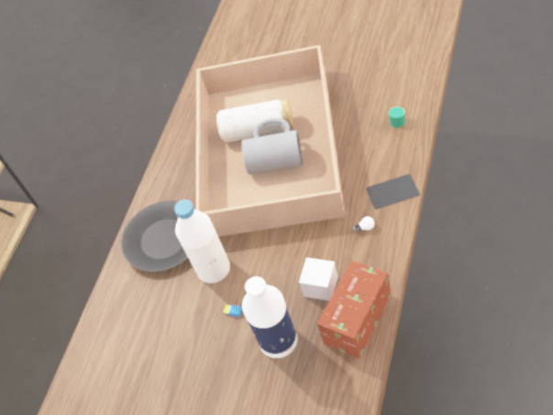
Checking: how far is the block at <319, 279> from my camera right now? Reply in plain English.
It's 4.2 ft away.
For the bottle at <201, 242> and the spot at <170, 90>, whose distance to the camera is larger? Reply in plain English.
The farther one is the spot at <170, 90>.
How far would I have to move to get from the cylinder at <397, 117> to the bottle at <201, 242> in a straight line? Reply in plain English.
Approximately 1.5 ft.
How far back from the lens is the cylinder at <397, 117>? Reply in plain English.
4.8 ft or so.
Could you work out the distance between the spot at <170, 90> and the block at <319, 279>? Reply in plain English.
About 5.9 ft, straight-line.
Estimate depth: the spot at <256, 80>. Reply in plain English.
It's roughly 5.3 ft from the lens.
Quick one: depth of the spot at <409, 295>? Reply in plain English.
Looks like 7.3 ft.
